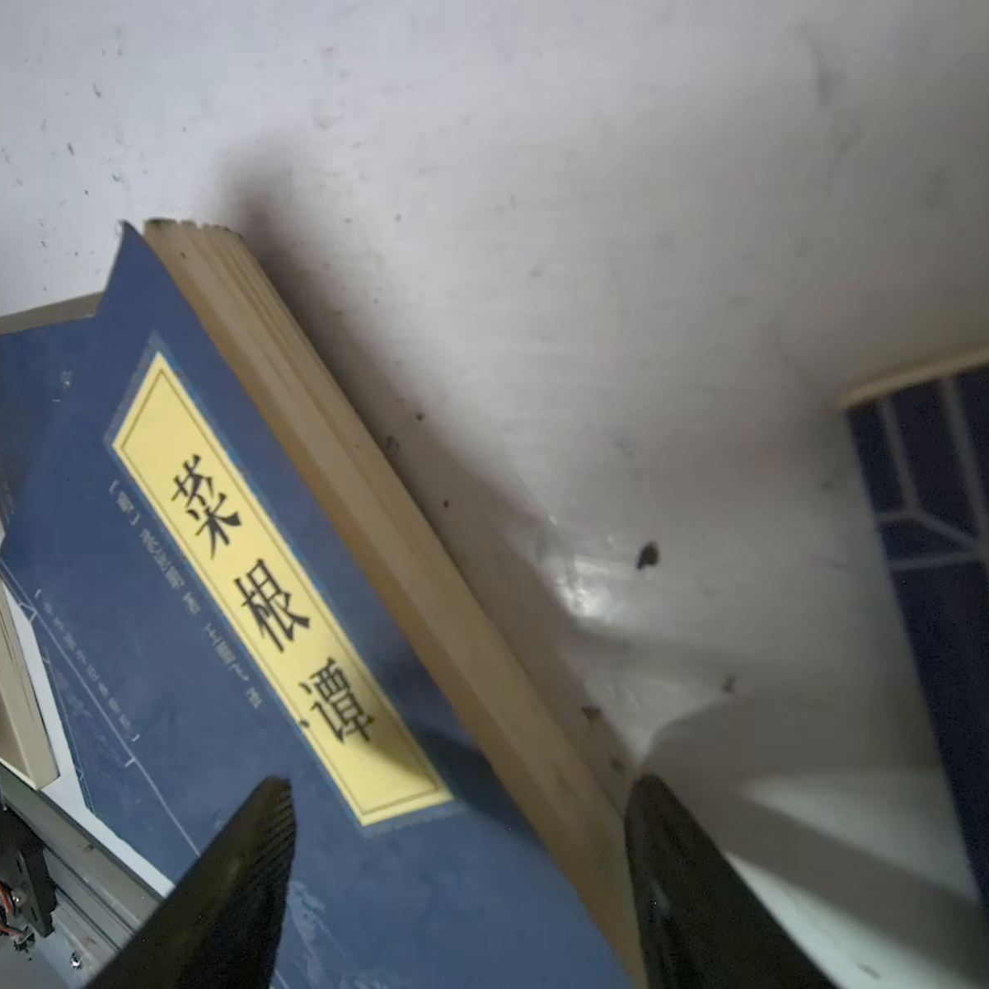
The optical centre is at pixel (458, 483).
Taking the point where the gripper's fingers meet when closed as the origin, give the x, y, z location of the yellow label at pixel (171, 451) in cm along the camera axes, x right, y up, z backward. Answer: (-5.6, 5.7, -1.4)
